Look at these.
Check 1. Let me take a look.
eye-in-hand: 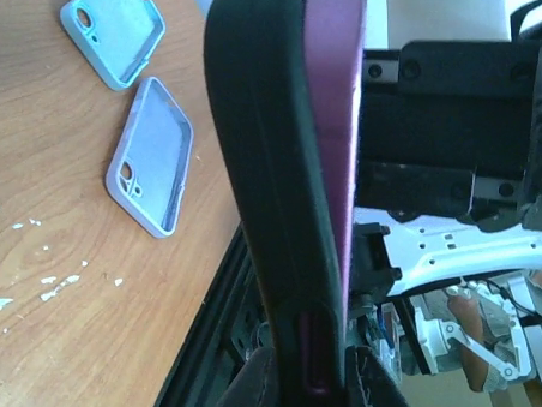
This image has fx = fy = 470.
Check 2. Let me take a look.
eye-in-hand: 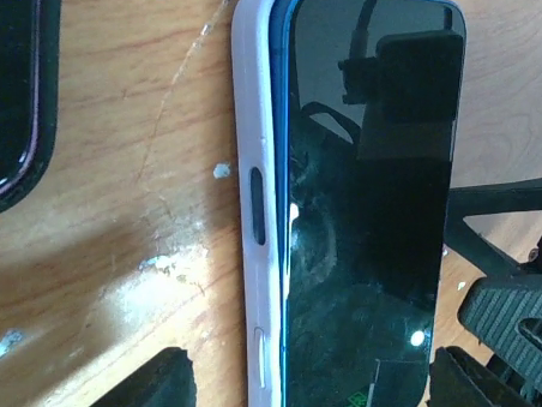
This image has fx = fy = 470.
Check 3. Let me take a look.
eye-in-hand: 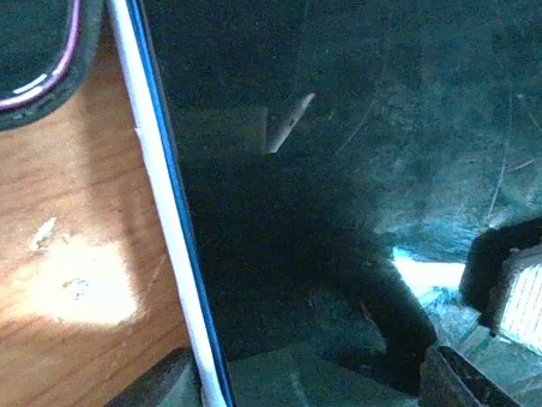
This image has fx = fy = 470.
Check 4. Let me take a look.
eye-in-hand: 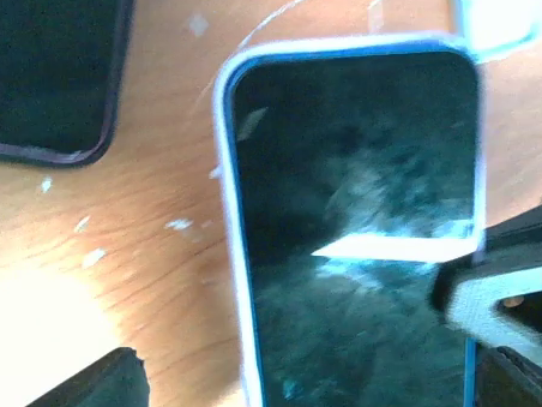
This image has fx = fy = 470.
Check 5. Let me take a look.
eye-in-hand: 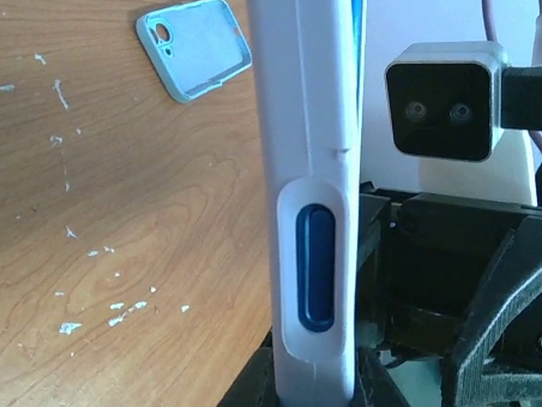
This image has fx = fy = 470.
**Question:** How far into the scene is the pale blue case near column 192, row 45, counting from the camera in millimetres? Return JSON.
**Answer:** {"estimate_mm": 435}

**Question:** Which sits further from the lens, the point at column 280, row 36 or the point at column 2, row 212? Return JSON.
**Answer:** {"estimate": "point at column 2, row 212"}

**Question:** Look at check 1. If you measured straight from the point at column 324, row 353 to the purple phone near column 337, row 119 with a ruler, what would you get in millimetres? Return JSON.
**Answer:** {"estimate_mm": 35}

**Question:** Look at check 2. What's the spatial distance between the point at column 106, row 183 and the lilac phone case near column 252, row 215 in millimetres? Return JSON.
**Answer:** {"estimate_mm": 34}

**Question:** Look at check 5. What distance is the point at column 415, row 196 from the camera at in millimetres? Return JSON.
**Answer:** {"estimate_mm": 201}

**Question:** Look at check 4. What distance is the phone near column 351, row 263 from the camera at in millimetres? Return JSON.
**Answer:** {"estimate_mm": 131}

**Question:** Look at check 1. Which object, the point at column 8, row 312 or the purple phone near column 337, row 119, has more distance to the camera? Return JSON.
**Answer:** {"estimate": "point at column 8, row 312"}

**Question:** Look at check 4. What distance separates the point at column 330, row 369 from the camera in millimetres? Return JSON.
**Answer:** {"estimate_mm": 139}

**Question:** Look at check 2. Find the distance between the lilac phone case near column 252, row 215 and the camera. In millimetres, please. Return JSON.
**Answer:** {"estimate_mm": 114}

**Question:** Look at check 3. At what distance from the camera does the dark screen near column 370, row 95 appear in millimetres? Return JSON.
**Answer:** {"estimate_mm": 82}

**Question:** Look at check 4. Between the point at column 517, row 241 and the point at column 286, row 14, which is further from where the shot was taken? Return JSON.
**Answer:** {"estimate": "point at column 286, row 14"}

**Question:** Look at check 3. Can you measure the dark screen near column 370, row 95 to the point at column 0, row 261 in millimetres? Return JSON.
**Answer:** {"estimate_mm": 64}

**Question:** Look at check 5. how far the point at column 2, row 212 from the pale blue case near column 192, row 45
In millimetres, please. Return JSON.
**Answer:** {"estimate_mm": 244}

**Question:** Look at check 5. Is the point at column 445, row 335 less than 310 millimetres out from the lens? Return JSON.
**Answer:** {"estimate": true}

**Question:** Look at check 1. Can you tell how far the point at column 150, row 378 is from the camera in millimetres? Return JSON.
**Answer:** {"estimate_mm": 333}

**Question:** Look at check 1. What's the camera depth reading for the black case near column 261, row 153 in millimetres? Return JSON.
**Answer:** {"estimate_mm": 59}

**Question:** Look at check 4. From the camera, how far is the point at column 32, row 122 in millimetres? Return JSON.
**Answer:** {"estimate_mm": 130}

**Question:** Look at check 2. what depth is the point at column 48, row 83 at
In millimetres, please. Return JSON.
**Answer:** {"estimate_mm": 74}

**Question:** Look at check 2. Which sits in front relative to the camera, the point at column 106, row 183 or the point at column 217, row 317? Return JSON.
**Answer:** {"estimate": "point at column 106, row 183"}

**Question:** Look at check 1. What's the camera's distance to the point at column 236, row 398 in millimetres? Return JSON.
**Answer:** {"estimate_mm": 70}

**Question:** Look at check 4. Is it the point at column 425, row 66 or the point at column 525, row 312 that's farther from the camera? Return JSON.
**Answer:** {"estimate": "point at column 525, row 312"}

